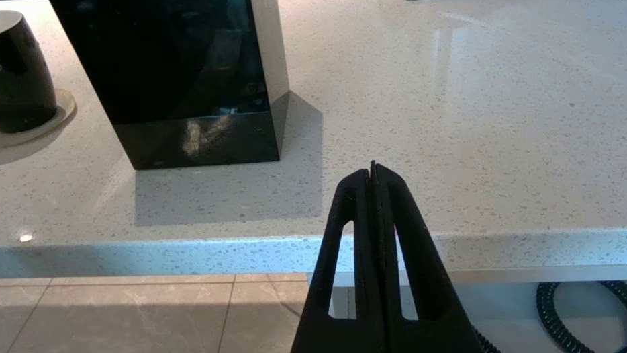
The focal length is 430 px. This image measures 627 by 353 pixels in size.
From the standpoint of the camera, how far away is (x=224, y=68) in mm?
318

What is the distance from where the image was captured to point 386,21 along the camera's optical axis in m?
0.546

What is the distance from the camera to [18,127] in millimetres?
438

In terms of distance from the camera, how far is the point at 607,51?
449 millimetres

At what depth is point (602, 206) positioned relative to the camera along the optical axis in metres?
0.292

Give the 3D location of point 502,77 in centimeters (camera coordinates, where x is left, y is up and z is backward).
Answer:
(-19.2, 10.0, -42.9)

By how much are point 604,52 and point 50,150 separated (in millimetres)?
562

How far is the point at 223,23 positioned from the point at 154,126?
10.4 cm

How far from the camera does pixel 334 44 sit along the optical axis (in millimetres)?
512

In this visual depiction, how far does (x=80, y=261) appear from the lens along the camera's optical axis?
1.073ft

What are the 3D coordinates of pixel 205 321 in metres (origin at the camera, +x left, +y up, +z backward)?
(0.275, -0.370, -1.097)

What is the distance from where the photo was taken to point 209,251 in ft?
1.030

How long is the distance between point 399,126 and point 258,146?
0.127 m

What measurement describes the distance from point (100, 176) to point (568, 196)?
367mm

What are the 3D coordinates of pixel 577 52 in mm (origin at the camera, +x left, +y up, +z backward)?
(-287, 135, -455)

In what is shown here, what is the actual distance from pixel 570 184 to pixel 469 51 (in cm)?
21.9

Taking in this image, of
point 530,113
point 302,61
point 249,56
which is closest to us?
point 249,56

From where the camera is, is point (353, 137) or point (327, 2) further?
point (327, 2)

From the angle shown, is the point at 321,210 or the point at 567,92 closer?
the point at 321,210

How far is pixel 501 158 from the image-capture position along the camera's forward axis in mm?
340

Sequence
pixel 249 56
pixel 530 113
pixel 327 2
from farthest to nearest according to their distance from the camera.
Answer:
pixel 327 2, pixel 530 113, pixel 249 56

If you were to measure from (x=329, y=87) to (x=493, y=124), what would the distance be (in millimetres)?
165
